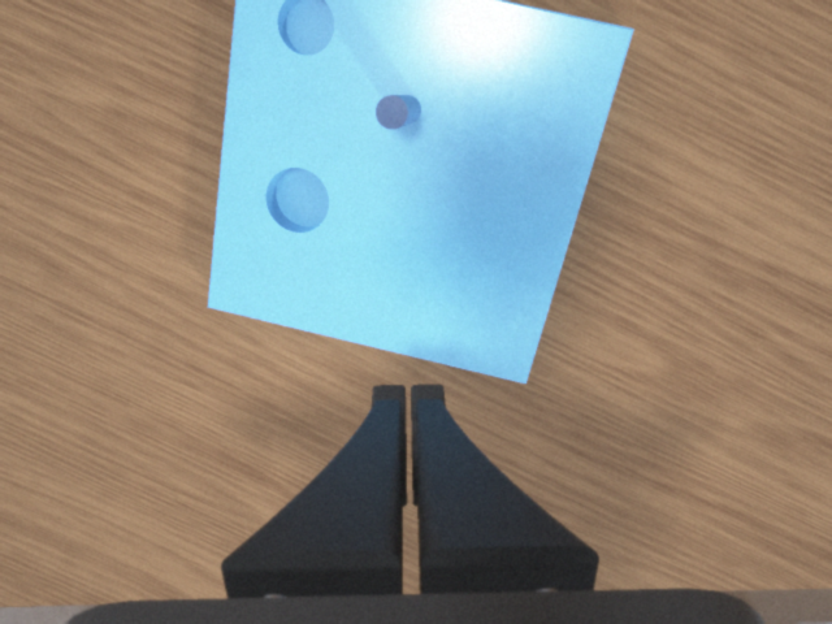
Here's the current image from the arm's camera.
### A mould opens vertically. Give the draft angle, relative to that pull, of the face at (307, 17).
90°

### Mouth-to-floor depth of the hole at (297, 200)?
0.9 cm

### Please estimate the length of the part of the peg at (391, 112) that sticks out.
2.6 cm

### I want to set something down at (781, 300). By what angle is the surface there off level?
0°

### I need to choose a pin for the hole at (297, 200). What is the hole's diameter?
1.8 cm

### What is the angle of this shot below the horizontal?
69°

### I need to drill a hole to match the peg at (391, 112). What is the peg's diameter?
0.7 cm

